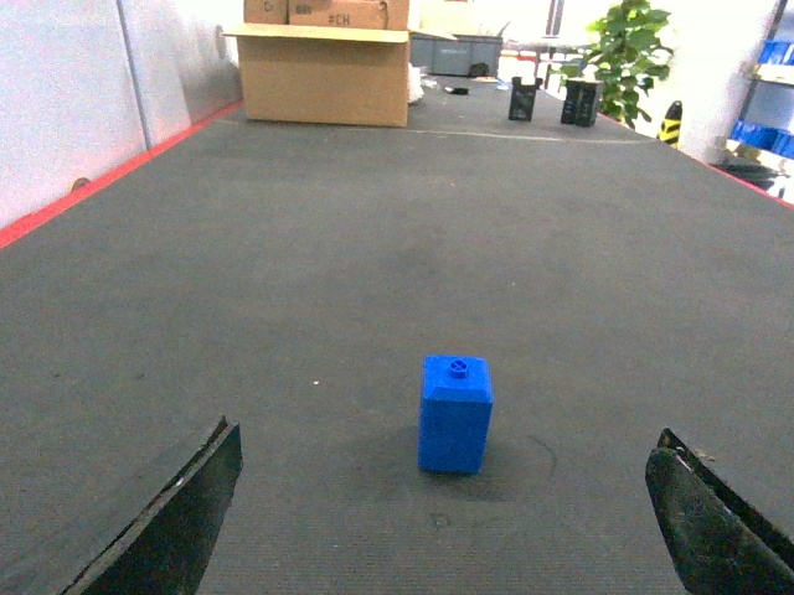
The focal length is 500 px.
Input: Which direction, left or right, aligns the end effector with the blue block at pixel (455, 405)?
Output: right
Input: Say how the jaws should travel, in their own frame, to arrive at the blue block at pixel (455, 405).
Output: right: 2.3 cm; down: 14.4 cm; forward: 16.6 cm
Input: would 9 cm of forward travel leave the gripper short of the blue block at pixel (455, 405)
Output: yes
